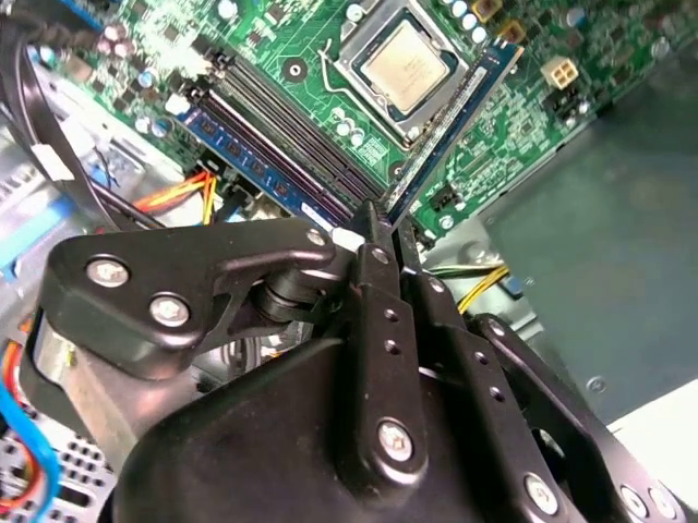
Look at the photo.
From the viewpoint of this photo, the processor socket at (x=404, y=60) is 0.202 m away.
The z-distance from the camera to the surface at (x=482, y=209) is 0.263 m.
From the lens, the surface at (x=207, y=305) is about 0.079 m away.
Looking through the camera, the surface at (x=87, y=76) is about 0.205 m away.
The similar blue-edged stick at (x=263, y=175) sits 0.214 m from the camera.
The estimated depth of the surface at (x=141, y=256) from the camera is 0.080 m.
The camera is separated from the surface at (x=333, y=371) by 0.083 m.
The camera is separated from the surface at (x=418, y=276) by 0.135 m.
